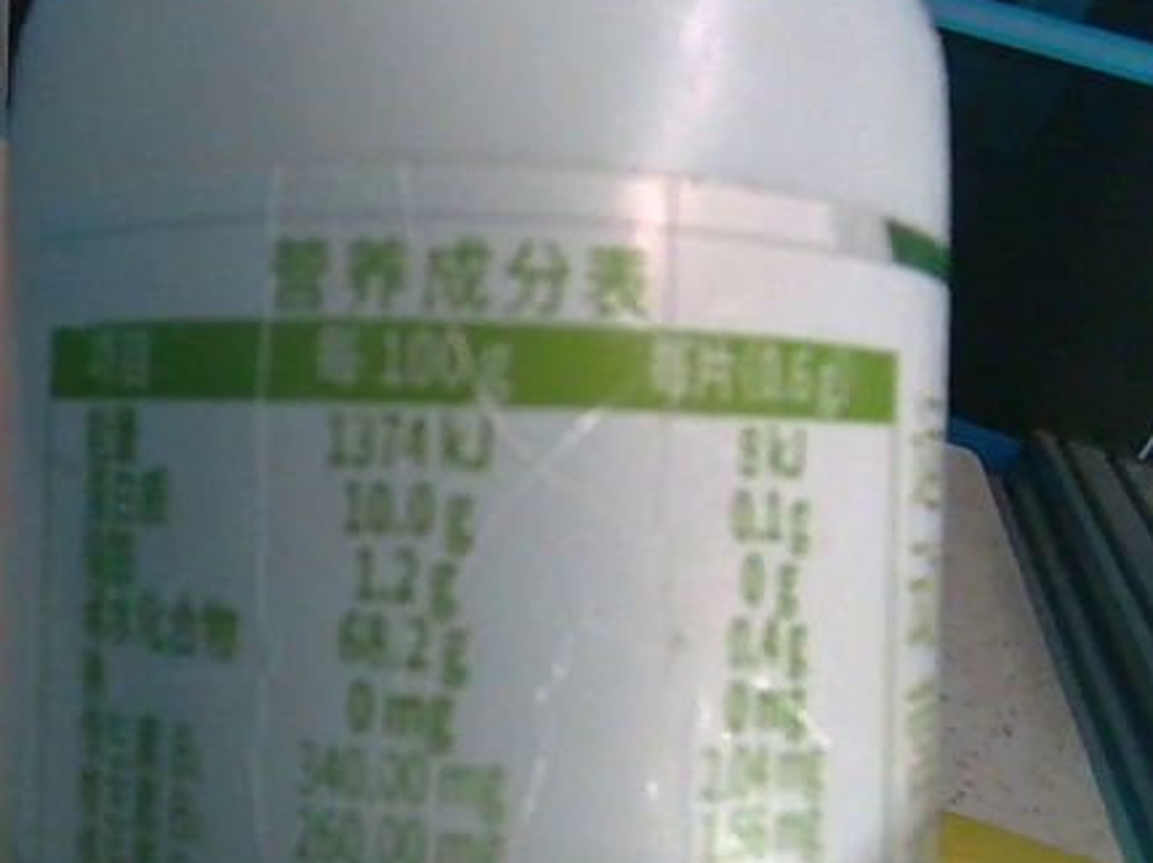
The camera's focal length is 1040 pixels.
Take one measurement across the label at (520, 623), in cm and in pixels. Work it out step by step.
Actual size ≈ 4.6 cm
Edges: (38, 615), (935, 631)
Size in the image = sqrt((935 - 38)^2 + (631 - 615)^2) = 897 px
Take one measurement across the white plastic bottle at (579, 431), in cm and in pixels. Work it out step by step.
Actual size ≈ 4.9 cm
Edges: (6, 421), (941, 438)
Size in the image = sqrt((941 - 6)^2 + (438 - 421)^2) = 935 px
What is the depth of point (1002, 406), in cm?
61.7
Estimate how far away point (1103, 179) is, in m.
0.548
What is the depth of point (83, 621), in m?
0.050
